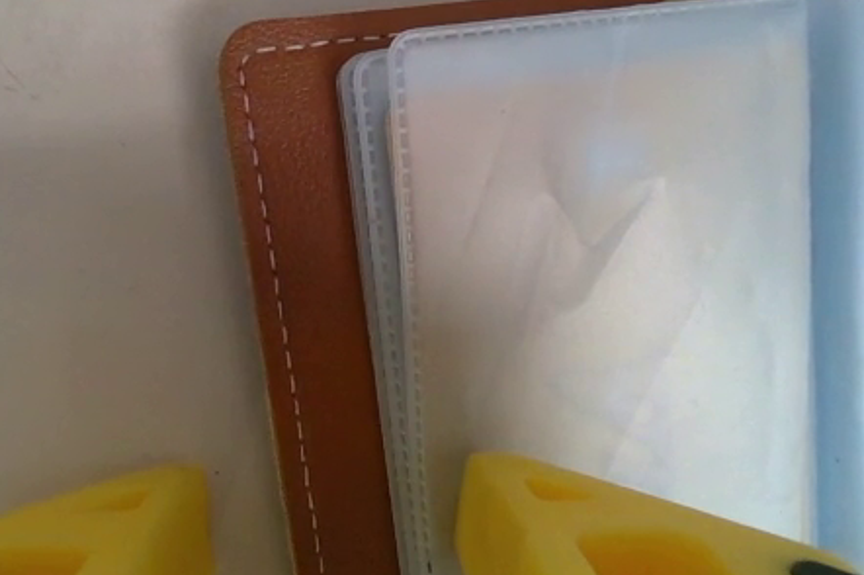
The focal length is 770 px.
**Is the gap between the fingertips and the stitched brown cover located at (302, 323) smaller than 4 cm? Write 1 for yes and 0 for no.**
1

